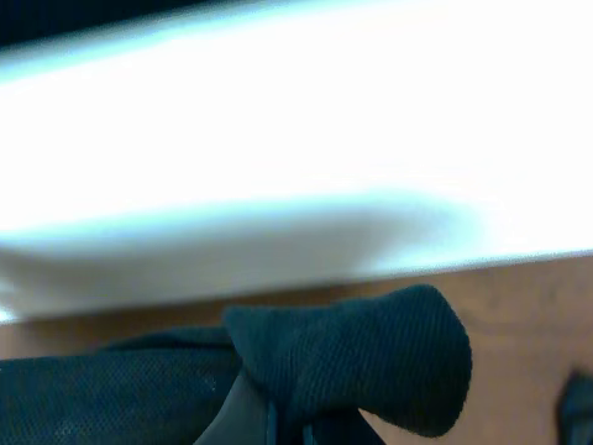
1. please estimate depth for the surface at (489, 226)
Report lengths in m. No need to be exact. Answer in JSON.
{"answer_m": 0.48}
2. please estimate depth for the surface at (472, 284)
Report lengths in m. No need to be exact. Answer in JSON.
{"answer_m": 0.55}
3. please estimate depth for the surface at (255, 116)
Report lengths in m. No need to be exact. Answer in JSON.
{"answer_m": 0.33}
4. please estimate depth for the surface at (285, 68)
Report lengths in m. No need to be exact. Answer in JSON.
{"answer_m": 0.30}
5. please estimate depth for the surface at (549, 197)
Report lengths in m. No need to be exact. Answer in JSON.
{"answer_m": 0.44}
